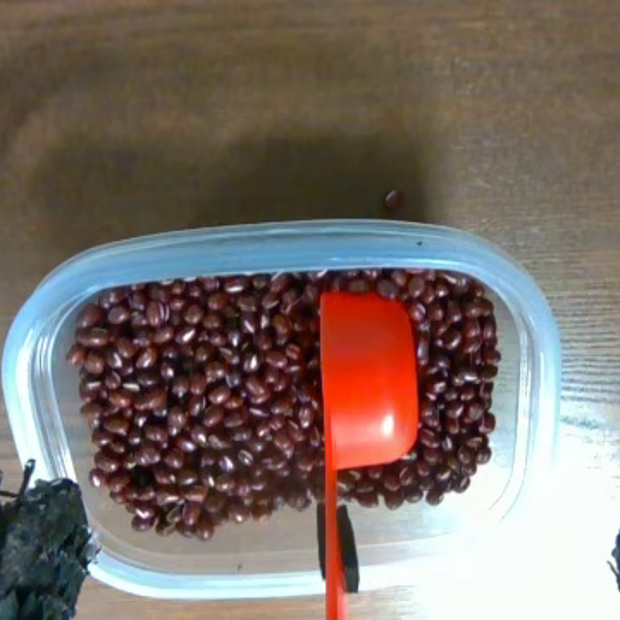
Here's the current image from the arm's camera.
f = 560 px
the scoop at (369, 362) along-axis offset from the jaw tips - 8 cm
